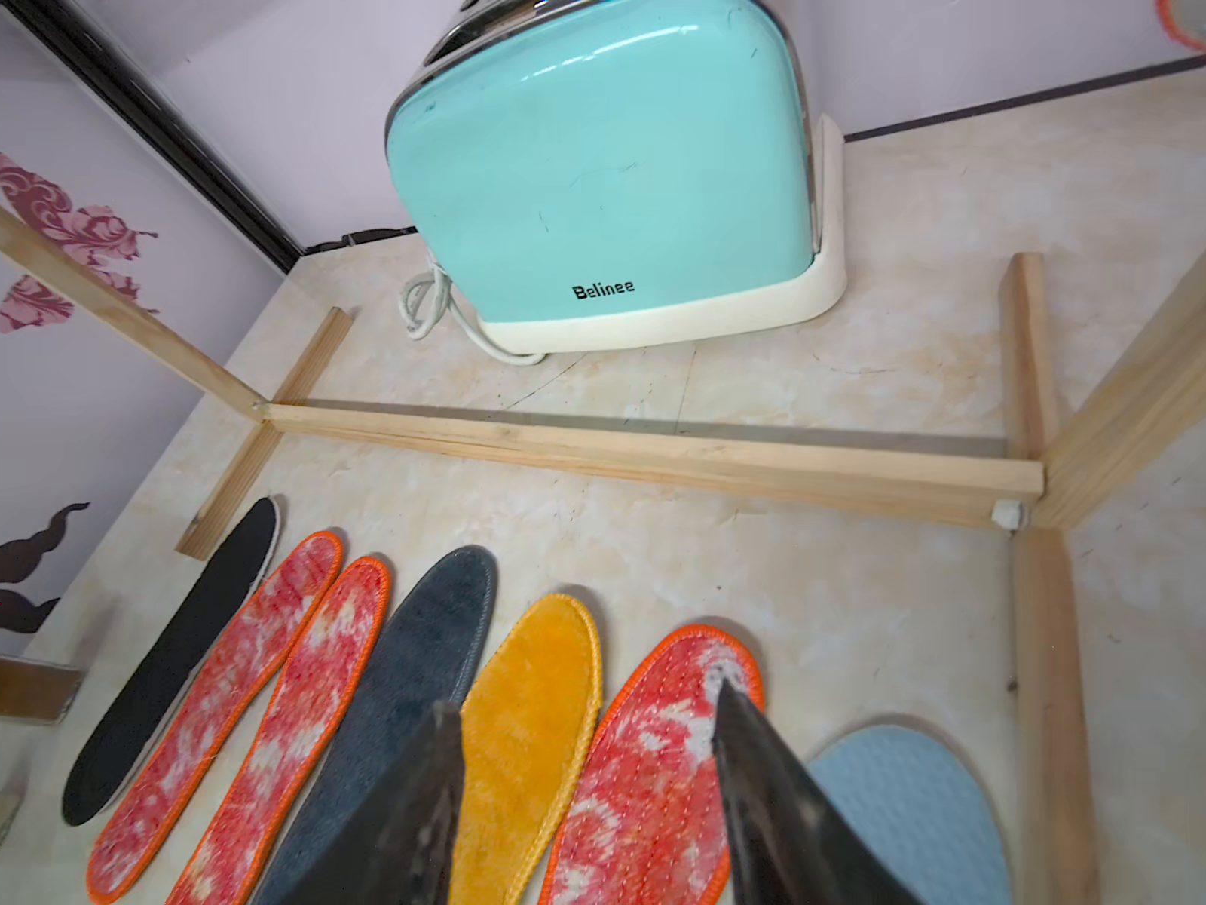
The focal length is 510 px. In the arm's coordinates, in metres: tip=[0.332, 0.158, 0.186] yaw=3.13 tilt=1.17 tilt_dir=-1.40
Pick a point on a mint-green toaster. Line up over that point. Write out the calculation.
Mint-green toaster: pixel (617, 177)
Where the gripper would land: (746, 803)
Gap right in the image ≈ 0.001 m
Gap up in the image ≈ 0.249 m
Image right, in the arm's axes = (cos(yaw), sin(yaw)) = (cos(3.13), sin(3.13)) = (-1.000, 0.012)
Image up, in the arm's axes = (-sin(yaw), cos(yaw)) = (-0.012, -1.000)
Move = gap right × image right + gap up × image up = 0.001 × (-1.000, 0.012) + 0.249 × (-0.012, -1.000) = (-0.004, -0.249) m
Goal = tip + move = (0.332, 0.158) + (-0.004, -0.249) = (0.328, -0.091) m
Length of the move = √((-0.004)² + (-0.249)²) = 0.249 m
Already lined up (within 0.02 m)? 0.249 ≥ 0.02, so no
